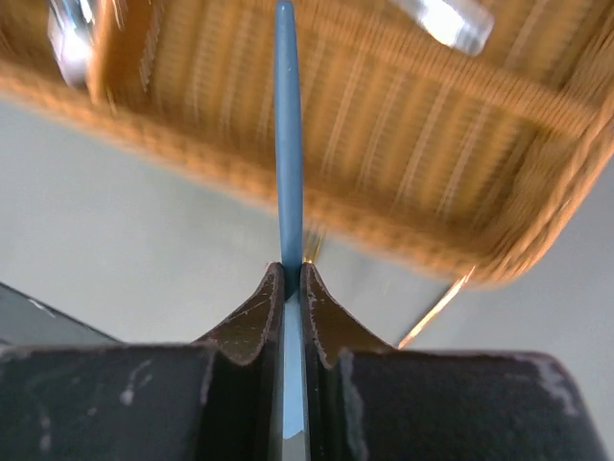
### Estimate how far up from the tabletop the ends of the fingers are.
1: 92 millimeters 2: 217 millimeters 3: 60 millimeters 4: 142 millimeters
4

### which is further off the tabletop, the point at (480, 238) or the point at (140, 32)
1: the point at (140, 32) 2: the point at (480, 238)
1

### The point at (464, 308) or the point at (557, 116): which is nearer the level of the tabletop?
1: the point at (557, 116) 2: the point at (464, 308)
2

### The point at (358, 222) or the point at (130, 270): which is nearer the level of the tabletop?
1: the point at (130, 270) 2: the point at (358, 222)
1

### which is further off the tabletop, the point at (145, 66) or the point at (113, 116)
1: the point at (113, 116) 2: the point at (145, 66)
1

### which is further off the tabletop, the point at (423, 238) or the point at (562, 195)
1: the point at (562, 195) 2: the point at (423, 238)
1

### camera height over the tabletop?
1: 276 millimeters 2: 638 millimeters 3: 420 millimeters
1

